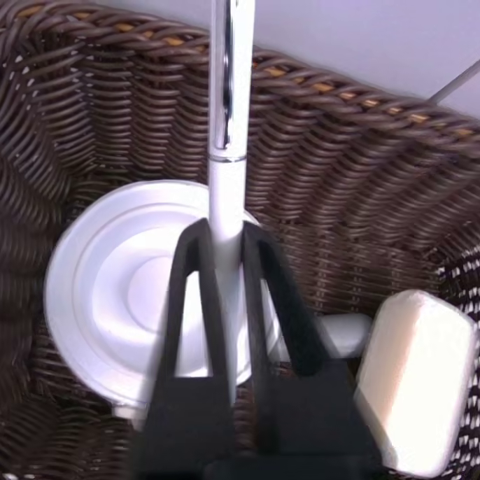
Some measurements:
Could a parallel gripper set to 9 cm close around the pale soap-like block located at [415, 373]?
Yes.
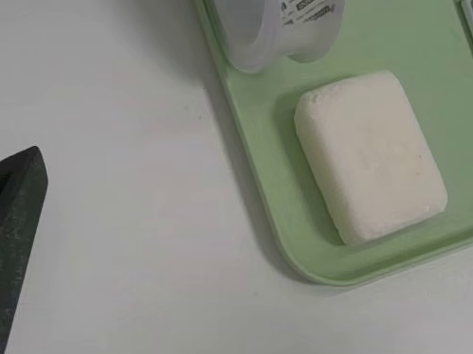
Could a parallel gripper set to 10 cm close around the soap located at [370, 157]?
Yes.
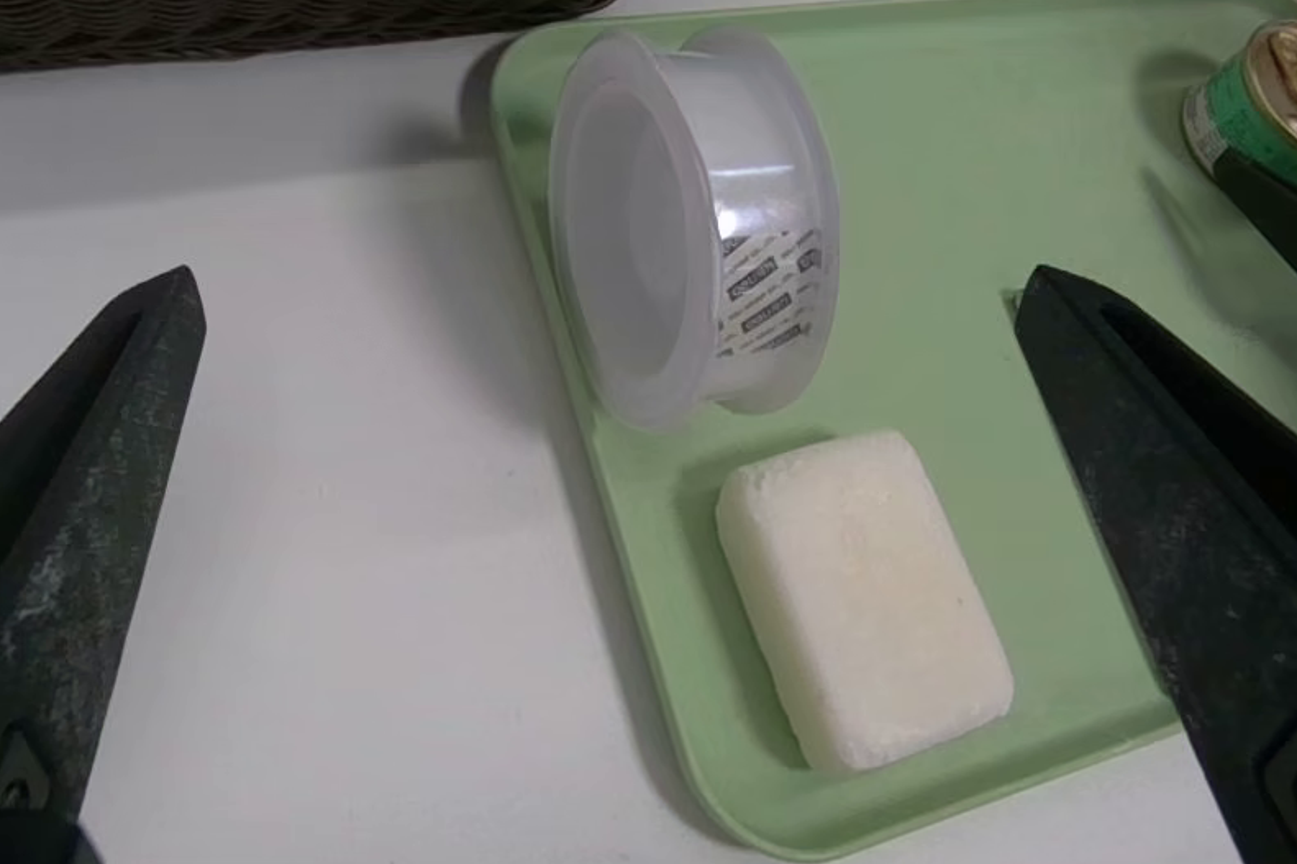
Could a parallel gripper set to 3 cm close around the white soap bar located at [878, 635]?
No.
